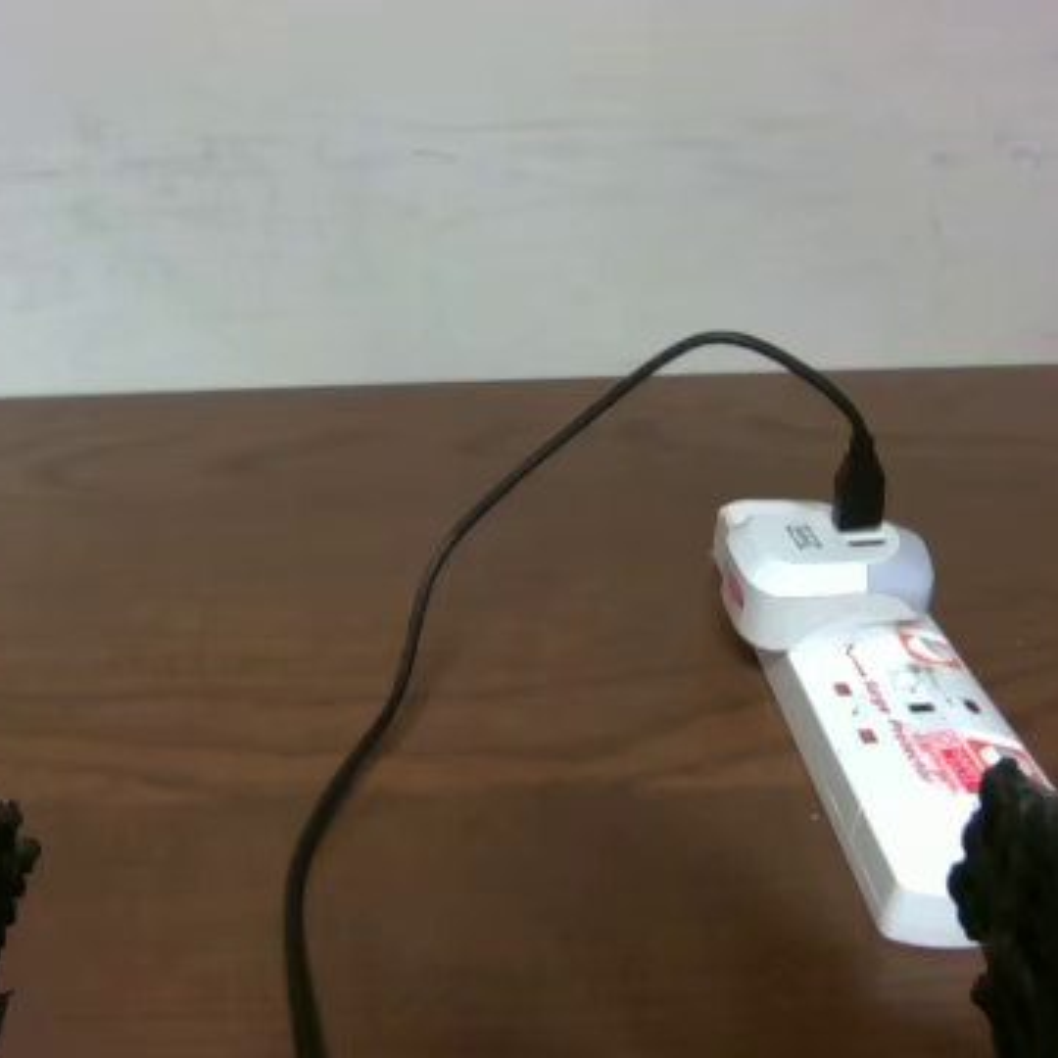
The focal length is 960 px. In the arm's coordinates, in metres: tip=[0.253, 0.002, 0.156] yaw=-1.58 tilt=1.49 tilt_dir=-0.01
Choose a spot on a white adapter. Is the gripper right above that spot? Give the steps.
White adapter: at (903, 733)
Where the gripper would land: below the image
Offset right in the image ≈ 0.130 m
Offset up in the image ≈ 0.166 m
Image right, in the arm's axes = (cos(yaw), sin(yaw)) = (cos(-1.58), sin(-1.58)) = (-0.009, -1.000)
Image up, in the arm's axes = (-sin(yaw), cos(yaw)) = (1.000, -0.009)
Move = offset right · image right + offset up · image up = 0.130 · (-0.009, -1.000) + 0.166 · (1.000, -0.009) = (0.165, -0.131) m
Target = tip + move = (0.253, 0.002) + (0.165, -0.131) = (0.418, -0.129) m
Length of the move = √(0.165² + (-0.131)²) = 0.211 m
Lined up (within 0.02 m)? 0.211 ≥ 0.02, so no
